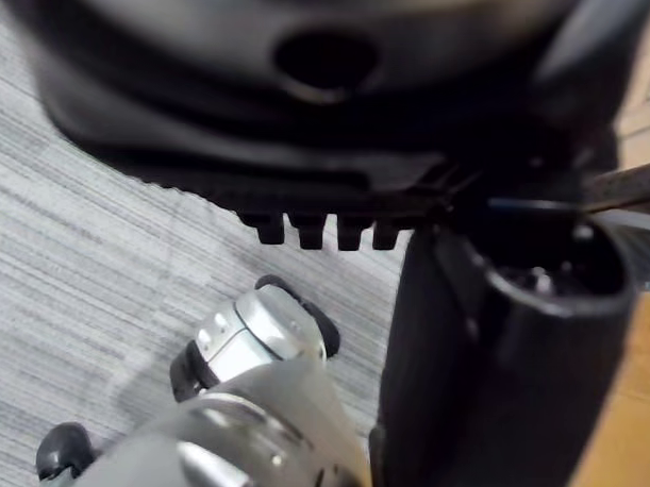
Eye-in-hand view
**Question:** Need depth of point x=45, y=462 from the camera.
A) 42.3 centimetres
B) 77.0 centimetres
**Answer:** A

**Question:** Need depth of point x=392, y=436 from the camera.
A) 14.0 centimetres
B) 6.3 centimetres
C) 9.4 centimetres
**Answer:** B

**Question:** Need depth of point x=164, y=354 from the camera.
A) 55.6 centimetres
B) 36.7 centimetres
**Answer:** A

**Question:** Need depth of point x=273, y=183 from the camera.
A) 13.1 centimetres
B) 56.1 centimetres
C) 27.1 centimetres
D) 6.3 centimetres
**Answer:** D

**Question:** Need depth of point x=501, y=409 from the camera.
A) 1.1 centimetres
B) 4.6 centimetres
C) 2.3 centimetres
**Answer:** B

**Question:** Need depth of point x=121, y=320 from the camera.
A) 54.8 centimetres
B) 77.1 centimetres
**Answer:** A

